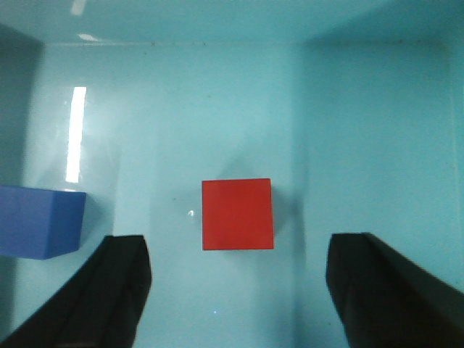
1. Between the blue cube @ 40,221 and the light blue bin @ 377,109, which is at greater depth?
light blue bin
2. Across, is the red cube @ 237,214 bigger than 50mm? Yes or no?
No
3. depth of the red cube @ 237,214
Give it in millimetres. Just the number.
178
